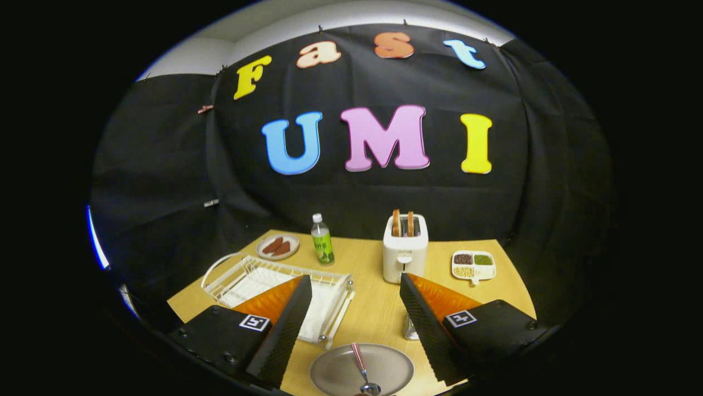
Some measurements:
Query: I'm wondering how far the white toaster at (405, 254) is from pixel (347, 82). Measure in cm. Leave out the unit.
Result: 77.9
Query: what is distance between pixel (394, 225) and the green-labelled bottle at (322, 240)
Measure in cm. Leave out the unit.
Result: 23.7
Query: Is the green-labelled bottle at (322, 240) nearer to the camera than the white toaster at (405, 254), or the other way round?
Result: white toaster
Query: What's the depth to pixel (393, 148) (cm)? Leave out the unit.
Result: 68.9
